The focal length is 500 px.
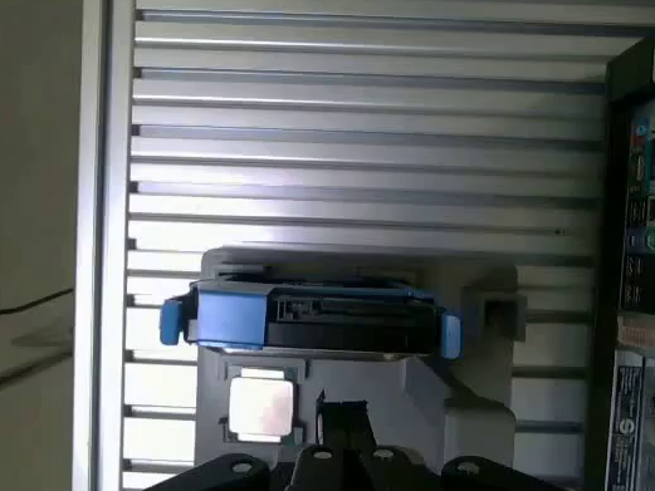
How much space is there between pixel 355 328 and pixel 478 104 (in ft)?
0.730

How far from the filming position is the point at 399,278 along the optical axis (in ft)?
1.105

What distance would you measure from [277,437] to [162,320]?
176 mm

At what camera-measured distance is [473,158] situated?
34.7 cm

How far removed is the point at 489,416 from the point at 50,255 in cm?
116.7

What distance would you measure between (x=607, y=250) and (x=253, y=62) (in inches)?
10.67

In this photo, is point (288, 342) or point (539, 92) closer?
point (288, 342)

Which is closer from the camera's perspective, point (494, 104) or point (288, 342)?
point (288, 342)

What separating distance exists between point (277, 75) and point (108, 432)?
0.275 meters

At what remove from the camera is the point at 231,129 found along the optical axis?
34.5cm

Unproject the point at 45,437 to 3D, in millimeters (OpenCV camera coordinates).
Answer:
(-671, 457, 1121)

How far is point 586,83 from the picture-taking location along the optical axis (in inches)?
13.77

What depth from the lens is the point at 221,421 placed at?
1.057ft

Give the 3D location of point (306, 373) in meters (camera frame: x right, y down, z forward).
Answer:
(-0.015, 0.087, 0.333)

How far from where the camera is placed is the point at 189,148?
0.344 metres

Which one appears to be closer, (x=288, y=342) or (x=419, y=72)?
(x=288, y=342)

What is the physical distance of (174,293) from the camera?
1.113 ft

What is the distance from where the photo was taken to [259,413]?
31.8 cm

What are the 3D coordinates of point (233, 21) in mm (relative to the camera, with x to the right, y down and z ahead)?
(-65, -154, 347)

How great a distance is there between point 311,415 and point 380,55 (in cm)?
24.9

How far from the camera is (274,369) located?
1.056ft
